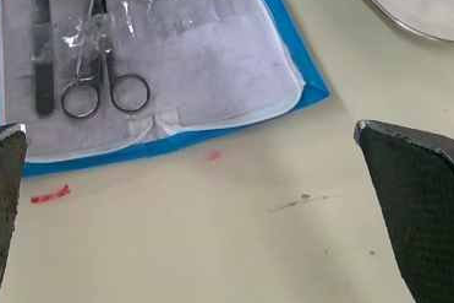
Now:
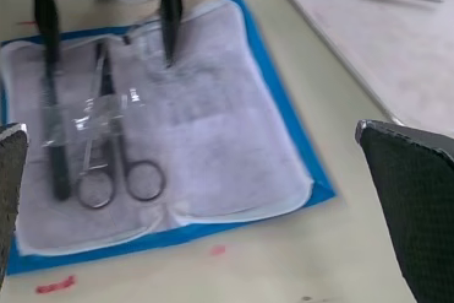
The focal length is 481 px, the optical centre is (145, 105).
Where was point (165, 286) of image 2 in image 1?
[156, 189]
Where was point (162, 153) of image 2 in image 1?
[151, 66]
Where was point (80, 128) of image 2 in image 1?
[70, 45]
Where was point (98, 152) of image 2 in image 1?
[87, 69]
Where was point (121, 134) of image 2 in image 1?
[110, 50]
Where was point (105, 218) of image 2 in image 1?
[93, 129]
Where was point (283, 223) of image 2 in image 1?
[276, 126]
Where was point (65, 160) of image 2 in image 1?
[54, 75]
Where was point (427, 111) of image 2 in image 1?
[427, 13]
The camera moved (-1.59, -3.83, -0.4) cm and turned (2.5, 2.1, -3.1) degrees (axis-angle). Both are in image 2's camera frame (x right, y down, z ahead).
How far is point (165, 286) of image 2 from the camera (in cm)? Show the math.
Match in image 1: (156, 189)
Lens distortion: small
Without the rotation = (156, 189) rotated by (-2.5, -2.1, 3.1) degrees = (133, 211)
Disparity in y = 211 - 286 = -75 px
Pixels from centre = 211 - 105 = 106 px
Depth = (focal length · move down - pixels from centre · move ahead) / disparity = (481 · (-3.83) - 106 · (-0.4)) / (-75) = (-1842.23 - (-42.4)) / (-75) = -1799.83 / (-75) = 24.0 cm
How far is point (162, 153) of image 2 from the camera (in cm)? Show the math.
Match in image 1: (151, 66)
Lens distortion: small
Without the rotation = (151, 66) rotated by (-2.5, -2.1, 3.1) degrees = (135, 87)
Disparity in y = 87 - 153 = -66 px
Pixels from centre = 87 - 105 = -18 px
Depth = (focal length · move down - pixels from centre · move ahead) / disparity = (481 · (-3.83) - (-18) · (-0.4)) / (-66) = (-1842.23 - 7.2) / (-66) = -1849.43 / (-66) = 28.0 cm
